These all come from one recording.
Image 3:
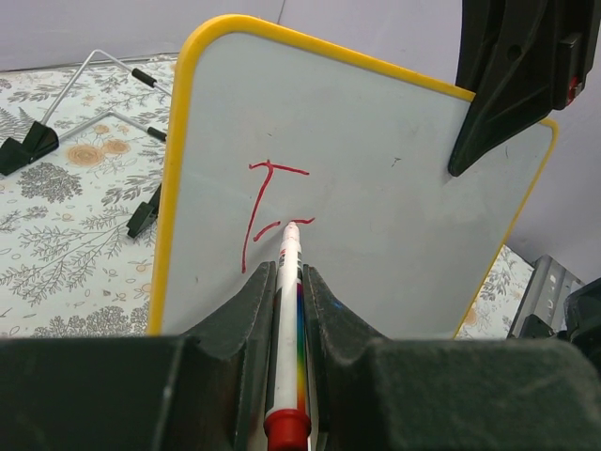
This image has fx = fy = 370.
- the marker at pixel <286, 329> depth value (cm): 10.3
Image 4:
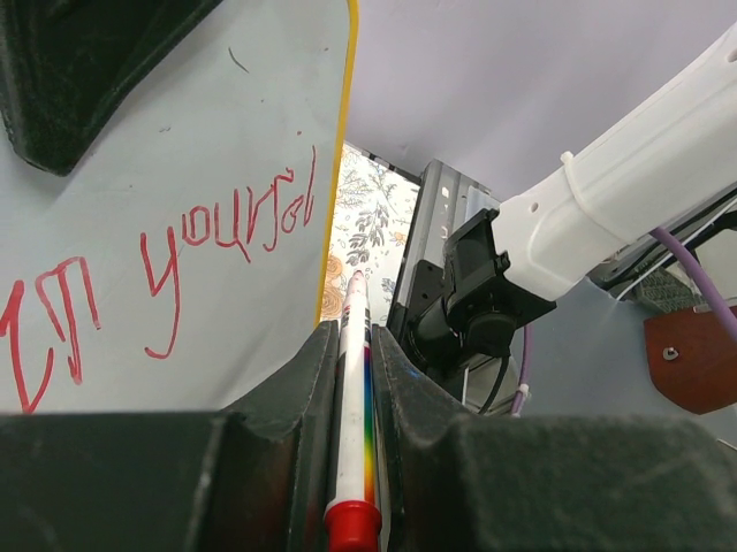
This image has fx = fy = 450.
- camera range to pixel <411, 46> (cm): 51.4
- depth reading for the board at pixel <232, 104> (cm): 16.8
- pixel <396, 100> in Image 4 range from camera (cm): 56.5
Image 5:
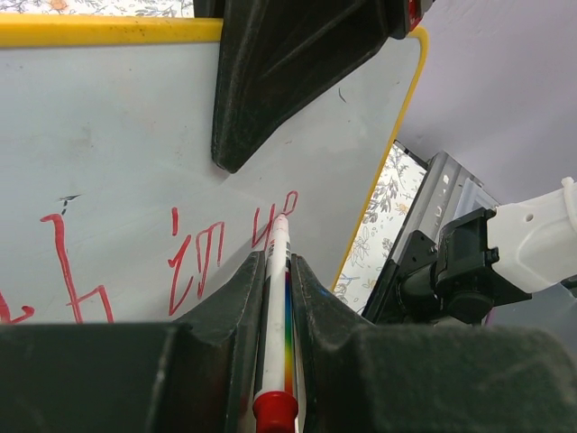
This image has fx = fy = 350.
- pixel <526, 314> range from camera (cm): 50.4
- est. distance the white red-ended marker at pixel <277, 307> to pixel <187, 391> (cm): 6.8
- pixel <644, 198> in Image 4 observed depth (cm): 24.8
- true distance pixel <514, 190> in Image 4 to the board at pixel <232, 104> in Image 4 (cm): 53.9
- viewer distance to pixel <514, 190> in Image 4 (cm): 63.4
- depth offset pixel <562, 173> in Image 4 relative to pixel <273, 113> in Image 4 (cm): 9.3
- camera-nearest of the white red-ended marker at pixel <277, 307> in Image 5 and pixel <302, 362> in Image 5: pixel <302, 362> in Image 5
